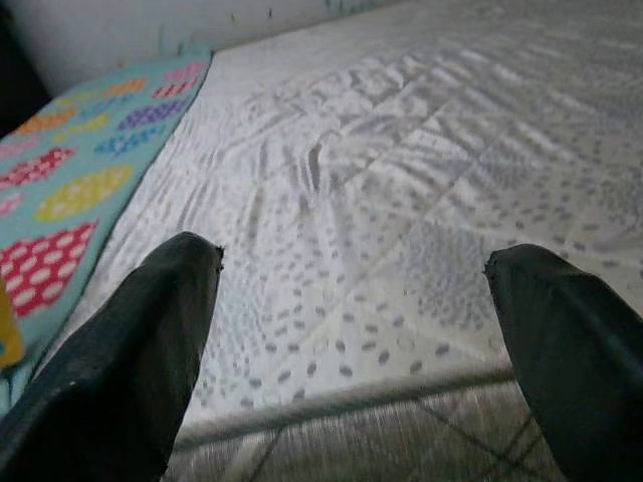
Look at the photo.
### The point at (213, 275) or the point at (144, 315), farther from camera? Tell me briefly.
The point at (213, 275).

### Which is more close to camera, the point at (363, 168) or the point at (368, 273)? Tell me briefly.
Should be the point at (368, 273).

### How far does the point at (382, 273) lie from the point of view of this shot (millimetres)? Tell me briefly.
279 mm from the camera.

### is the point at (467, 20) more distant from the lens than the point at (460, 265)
Yep

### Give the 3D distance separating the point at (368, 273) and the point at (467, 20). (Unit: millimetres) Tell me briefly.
Estimated: 779 mm.

